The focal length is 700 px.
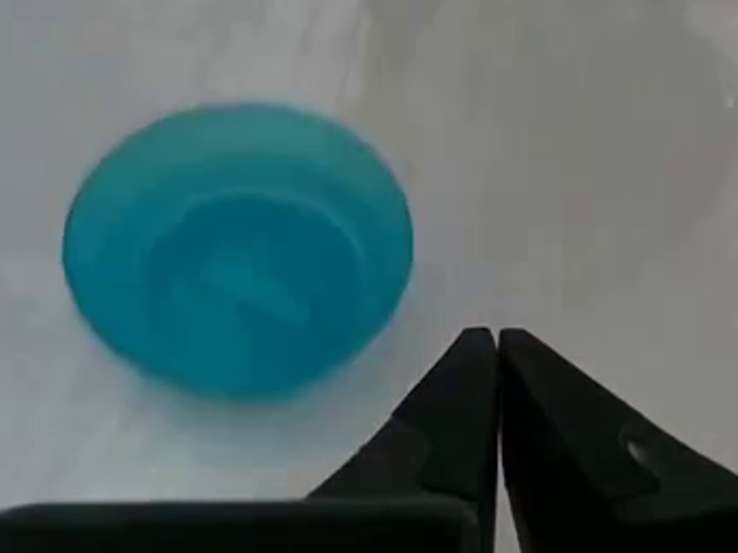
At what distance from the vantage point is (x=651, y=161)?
0.321 meters

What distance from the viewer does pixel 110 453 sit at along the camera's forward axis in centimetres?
23.8

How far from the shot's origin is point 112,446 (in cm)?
23.9

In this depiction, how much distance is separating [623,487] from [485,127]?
279 millimetres

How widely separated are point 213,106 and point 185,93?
0.030 meters

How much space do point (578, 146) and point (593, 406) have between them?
0.876 feet

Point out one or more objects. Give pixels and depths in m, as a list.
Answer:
- bowl (237,275): 0.271 m

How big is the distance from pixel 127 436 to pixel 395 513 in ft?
0.732

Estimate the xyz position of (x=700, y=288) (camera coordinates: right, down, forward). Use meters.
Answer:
(0.143, 0.005, 0.288)

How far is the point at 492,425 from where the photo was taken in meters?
0.074

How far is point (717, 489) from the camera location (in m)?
0.057

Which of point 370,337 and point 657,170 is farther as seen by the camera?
point 657,170

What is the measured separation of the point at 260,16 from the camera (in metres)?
0.343

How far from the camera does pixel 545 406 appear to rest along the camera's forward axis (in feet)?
0.254

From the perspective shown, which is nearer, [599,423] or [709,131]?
[599,423]

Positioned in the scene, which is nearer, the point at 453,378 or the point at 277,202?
the point at 453,378

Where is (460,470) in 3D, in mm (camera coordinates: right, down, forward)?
(8, 18, 64)

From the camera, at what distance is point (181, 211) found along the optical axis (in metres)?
0.278
